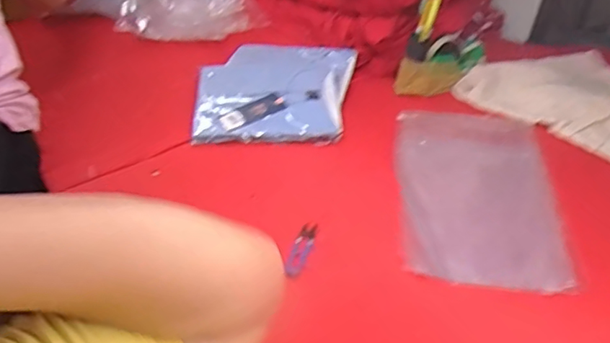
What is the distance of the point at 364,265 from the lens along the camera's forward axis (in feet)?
2.47

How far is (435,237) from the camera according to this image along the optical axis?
786 millimetres

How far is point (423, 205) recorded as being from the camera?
32.86 inches

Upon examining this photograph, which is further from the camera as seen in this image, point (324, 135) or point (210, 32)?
point (210, 32)

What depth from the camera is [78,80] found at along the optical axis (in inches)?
43.85

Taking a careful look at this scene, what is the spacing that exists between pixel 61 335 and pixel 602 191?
848mm

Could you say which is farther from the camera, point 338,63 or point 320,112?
point 338,63

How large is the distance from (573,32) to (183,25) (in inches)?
45.59

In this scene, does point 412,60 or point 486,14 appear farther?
point 486,14

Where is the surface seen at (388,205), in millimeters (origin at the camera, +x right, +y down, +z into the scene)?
(125, 50, 833)

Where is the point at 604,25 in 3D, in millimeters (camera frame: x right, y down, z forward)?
(916, -447, 1696)

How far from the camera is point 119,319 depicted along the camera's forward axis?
26.2 centimetres

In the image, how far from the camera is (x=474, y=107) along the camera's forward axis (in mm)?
1078

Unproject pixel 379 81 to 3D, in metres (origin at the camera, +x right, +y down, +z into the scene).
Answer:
(0.153, -0.186, 1.140)

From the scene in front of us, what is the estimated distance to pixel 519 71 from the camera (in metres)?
1.10

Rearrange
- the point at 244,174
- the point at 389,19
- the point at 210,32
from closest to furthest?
the point at 244,174 < the point at 389,19 < the point at 210,32

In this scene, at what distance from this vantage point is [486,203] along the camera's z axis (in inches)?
33.07

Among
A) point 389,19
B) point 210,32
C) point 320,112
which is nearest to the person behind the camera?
point 320,112

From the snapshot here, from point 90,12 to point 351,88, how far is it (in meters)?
0.64

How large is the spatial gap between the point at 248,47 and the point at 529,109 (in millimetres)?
590

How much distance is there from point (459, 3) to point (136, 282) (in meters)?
1.09

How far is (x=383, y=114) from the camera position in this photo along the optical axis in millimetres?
1032

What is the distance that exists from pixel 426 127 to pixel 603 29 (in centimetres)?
104.1
